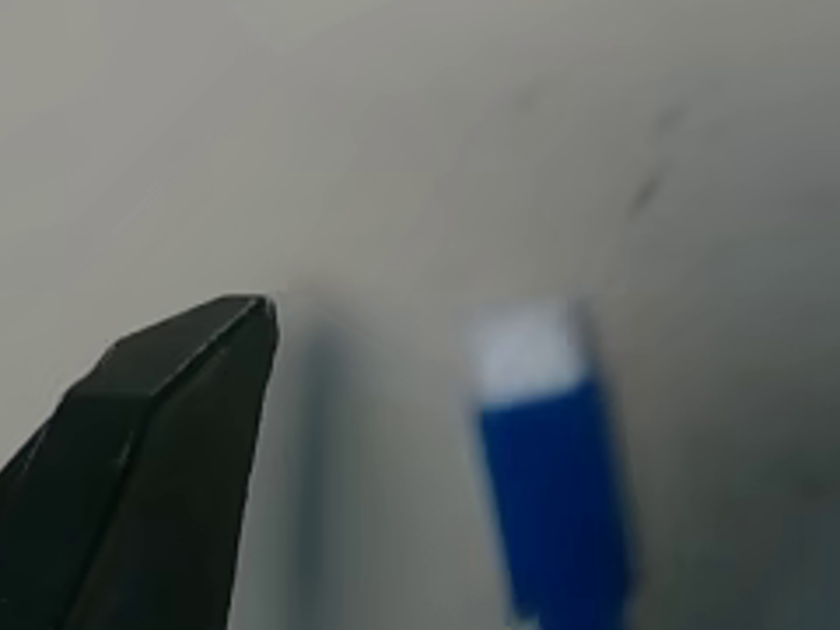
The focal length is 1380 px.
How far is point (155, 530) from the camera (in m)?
0.095
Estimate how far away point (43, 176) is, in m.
0.135
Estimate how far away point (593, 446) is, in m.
0.143
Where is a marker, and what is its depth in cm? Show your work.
Position in the image: (547, 428)
Edges: (517, 608), (630, 586)
Apparent size = sqrt((630 - 517)^2 + (608 - 586)^2) = 115 px
Physical size: about 1.2 cm
Distance = focal length * physical size / apparent size = 1380 * 1.2 / 115 = 14.4 cm
